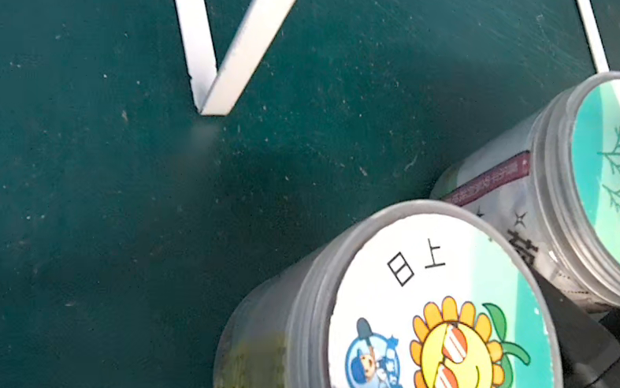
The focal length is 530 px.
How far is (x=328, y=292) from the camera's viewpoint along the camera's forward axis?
4.81 inches

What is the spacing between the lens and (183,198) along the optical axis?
0.646 ft

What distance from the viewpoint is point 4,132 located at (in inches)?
7.02

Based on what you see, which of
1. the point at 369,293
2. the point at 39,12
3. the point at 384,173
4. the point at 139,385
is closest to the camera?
the point at 369,293

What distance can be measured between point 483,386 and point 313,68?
0.496 ft

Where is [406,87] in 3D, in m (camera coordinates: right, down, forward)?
(0.048, -0.047, 0.260)

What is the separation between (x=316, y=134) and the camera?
230 millimetres

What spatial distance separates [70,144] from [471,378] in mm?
146

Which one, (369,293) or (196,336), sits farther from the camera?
(196,336)

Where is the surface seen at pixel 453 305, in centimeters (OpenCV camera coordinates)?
(3.7, 2.8, 13.4)

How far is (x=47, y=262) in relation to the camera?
0.17 m

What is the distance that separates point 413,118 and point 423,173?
2.6 centimetres

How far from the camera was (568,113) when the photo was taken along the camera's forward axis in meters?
0.18

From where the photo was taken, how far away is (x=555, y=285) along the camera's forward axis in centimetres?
18.4

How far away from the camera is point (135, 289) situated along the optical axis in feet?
0.59

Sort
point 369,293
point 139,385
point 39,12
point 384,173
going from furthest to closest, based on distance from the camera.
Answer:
1. point 384,173
2. point 39,12
3. point 139,385
4. point 369,293

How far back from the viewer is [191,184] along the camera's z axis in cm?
20.0

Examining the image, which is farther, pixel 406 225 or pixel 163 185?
pixel 163 185

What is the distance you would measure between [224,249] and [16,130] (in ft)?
0.25

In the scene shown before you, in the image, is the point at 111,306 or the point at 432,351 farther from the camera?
the point at 111,306

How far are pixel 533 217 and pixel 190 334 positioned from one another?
4.98 inches

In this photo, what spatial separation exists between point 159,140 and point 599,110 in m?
0.16

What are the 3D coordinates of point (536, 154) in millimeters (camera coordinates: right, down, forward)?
(80, -12, 183)
